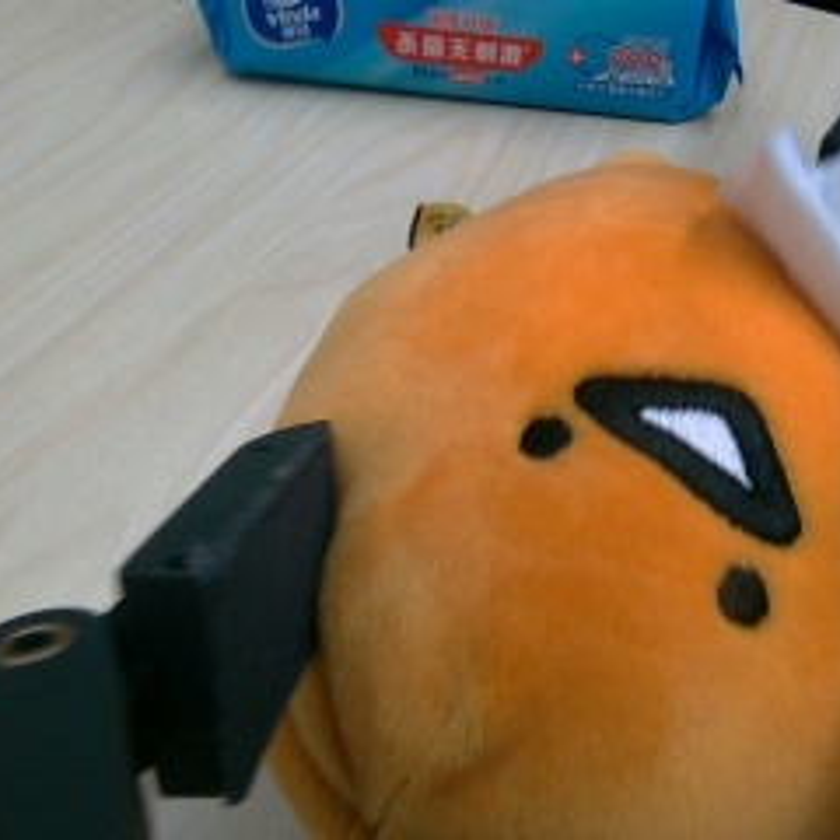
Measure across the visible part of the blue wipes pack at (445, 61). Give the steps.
Actual span ≈ 19.9 cm
Endpoints: (225, 61), (736, 61)
Span in pixels = 736 − 225 = 511 px
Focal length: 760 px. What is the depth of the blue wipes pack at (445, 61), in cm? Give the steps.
Depth = focal length × actual span ÷ span in pixels = 760 × 19.9 ÷ 511 = 29.6 cm
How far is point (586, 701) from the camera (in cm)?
7.1
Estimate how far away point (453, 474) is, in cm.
8.0
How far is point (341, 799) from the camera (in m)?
0.079
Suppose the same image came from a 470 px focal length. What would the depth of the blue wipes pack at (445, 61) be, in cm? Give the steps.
Depth = focal length × actual span ÷ span in pixels = 470 × 19.9 ÷ 511 = 18.3 cm
